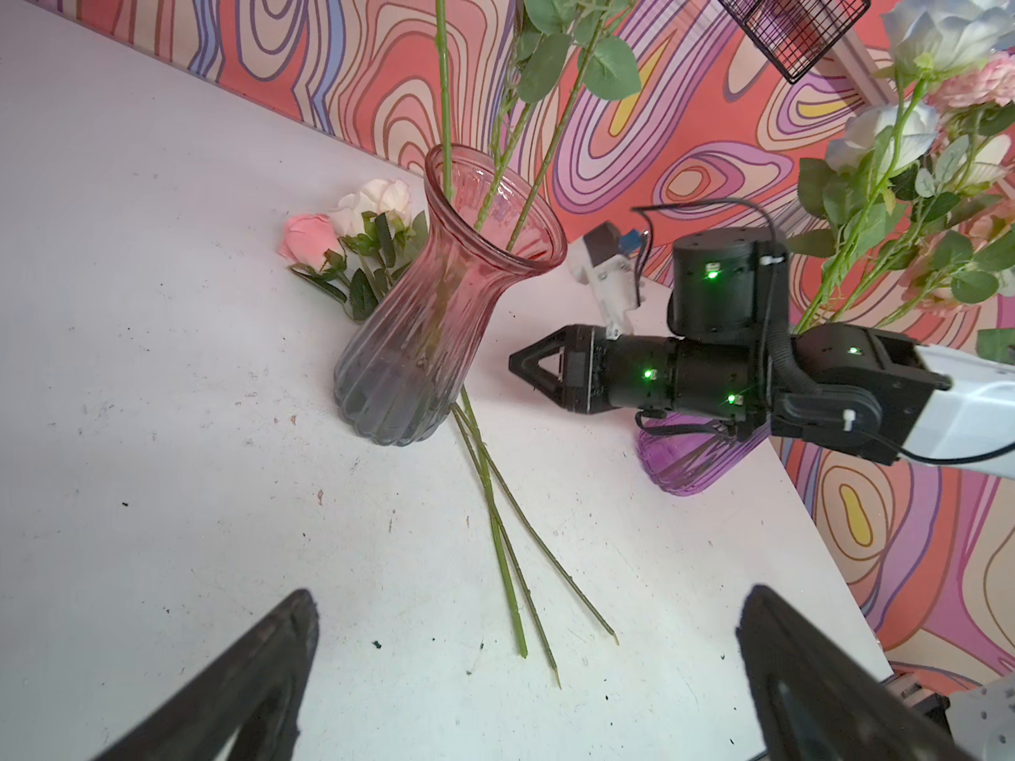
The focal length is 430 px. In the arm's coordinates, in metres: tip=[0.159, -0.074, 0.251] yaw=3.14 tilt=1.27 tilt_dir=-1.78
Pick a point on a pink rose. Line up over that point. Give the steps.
Pink rose: pixel (311, 239)
Where the gripper would land: (287, 729)
Offset right in the image ≈ -0.103 m, after correcting for the viewing angle (in raw pixels, the point is right of the landing spot)
Offset up in the image ≈ 0.334 m
Image right, in the arm's axes = (cos(yaw), sin(yaw)) = (cos(3.14), sin(3.14)) = (-1.000, 0.002)
Image up, in the arm's axes = (-sin(yaw), cos(yaw)) = (-0.002, -1.000)
Move = offset right × image right + offset up × image up = -0.103 × (-1.000, 0.002) + 0.334 × (-0.002, -1.000) = (0.102, -0.334) m
Goal = tip + move = (0.159, -0.074) + (0.102, -0.334) = (0.261, -0.408) m
Length of the move = √(0.102² + (-0.334)²) = 0.349 m
Already lined up (within 0.02 m)? 0.349 ≥ 0.02, so no
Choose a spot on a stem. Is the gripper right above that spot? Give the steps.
Stem: pixel (523, 217)
Where the gripper would land: (287, 729)
Offset right in the image ≈ 0.024 m
Offset up in the image ≈ 0.239 m
Image right, in the arm's axes = (cos(yaw), sin(yaw)) = (cos(3.14), sin(3.14)) = (-1.000, 0.002)
Image up, in the arm's axes = (-sin(yaw), cos(yaw)) = (-0.002, -1.000)
Move = offset right × image right + offset up × image up = 0.024 × (-1.000, 0.002) + 0.239 × (-0.002, -1.000) = (-0.024, -0.239) m
Goal = tip + move = (0.159, -0.074) + (-0.024, -0.239) = (0.135, -0.313) m
Length of the move = √((-0.024)² + (-0.239)²) = 0.240 m
Lined up (within 0.02 m)? 0.240 ≥ 0.02, so no
